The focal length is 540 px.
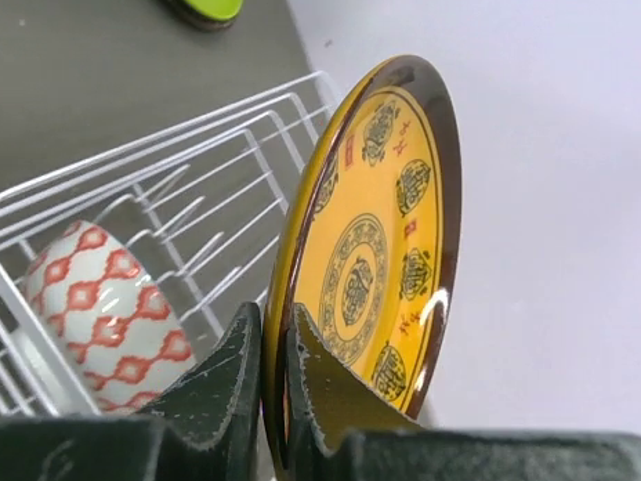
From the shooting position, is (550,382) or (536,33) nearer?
(536,33)

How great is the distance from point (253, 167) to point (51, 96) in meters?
0.24

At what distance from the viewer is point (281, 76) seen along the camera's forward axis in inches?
27.90

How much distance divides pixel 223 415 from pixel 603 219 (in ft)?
2.27

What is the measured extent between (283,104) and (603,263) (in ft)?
1.45

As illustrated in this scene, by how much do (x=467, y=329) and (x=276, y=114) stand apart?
393 mm

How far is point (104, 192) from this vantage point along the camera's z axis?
0.40 metres

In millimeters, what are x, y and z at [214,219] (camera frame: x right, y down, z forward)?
(-100, -20, 506)

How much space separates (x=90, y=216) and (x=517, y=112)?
0.53 m

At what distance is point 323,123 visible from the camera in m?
0.79

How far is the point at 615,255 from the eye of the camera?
66.8 centimetres

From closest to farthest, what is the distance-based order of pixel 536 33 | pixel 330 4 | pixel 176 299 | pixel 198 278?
pixel 176 299
pixel 198 278
pixel 536 33
pixel 330 4

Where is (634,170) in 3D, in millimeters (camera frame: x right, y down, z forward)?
(365, -81, 645)

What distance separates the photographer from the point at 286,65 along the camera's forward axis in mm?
731

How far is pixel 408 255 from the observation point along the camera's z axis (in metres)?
0.23

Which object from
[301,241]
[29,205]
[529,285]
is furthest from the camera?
[529,285]

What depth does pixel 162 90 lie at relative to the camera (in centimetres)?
49.4

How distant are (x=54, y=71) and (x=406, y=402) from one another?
34.9 cm

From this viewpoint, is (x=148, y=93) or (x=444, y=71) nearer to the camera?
(x=148, y=93)

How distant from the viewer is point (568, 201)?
2.236ft

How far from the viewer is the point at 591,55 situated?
64.6 centimetres

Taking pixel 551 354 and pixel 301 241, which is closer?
pixel 301 241

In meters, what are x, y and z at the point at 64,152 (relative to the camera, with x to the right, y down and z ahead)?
(-0.186, -0.064, 0.381)
